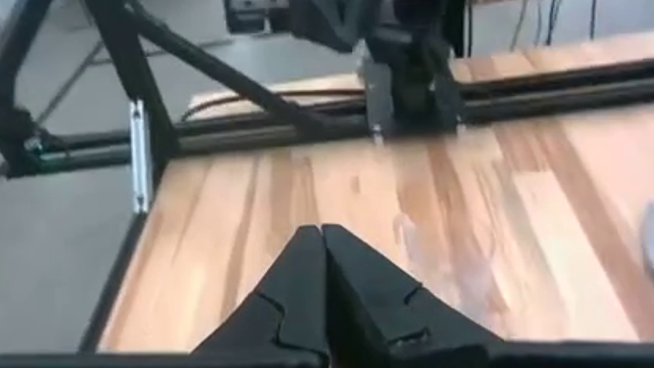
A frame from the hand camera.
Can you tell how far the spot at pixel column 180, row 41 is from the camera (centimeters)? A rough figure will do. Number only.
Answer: 63
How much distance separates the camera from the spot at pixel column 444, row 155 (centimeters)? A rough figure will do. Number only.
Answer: 67
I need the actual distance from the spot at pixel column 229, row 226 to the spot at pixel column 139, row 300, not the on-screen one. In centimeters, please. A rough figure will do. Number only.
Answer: 14
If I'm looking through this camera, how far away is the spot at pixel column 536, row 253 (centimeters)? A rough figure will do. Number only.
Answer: 54
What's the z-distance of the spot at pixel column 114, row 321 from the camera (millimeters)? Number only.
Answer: 535
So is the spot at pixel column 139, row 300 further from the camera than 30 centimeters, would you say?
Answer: Yes.
